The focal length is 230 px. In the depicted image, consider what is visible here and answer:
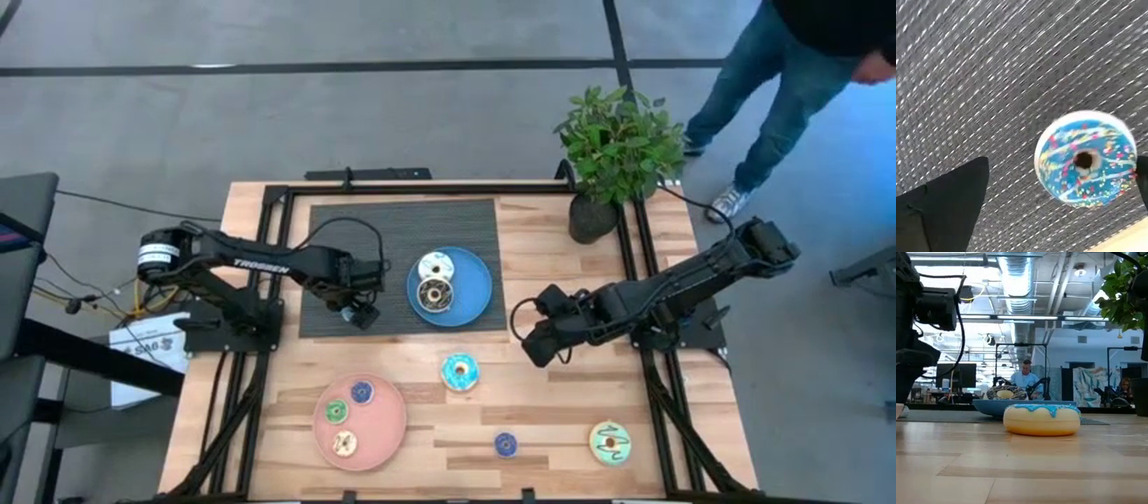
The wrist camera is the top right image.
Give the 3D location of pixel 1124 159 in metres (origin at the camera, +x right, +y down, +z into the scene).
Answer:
(0.045, 0.015, 0.096)

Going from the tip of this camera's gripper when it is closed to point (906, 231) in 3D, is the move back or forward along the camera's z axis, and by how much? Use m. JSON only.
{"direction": "back", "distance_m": 0.053}

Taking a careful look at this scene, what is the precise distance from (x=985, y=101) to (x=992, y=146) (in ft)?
0.08

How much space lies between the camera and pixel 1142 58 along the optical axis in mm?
100

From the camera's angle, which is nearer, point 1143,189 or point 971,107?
point 1143,189

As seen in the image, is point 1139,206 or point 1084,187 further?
point 1139,206

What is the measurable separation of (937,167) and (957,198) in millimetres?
62

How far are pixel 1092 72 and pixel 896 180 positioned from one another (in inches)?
5.02

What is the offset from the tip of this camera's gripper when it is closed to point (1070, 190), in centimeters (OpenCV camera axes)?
(0.2, 1.0, -0.3)

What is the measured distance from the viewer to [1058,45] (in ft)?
0.34

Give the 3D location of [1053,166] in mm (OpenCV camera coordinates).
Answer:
(14, 18, 103)

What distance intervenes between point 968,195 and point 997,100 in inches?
1.95

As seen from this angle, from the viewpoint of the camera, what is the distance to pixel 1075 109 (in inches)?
4.39

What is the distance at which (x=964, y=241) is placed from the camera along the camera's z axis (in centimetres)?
8.4

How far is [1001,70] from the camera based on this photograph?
11.1 cm

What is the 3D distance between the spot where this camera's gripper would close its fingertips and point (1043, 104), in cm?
3.3

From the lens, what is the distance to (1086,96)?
0.358 ft

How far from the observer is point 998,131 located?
12.1 centimetres

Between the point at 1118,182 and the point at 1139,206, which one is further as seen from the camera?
the point at 1139,206

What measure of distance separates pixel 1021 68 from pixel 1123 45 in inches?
1.89

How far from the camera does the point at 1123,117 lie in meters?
0.11

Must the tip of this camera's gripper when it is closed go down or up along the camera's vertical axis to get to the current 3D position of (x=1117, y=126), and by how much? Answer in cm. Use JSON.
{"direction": "up", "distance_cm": 2.0}

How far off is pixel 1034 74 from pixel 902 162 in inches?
3.58

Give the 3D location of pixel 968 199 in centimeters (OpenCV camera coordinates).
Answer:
(-2.0, 2.7, 8.6)

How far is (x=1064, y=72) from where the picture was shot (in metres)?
0.11
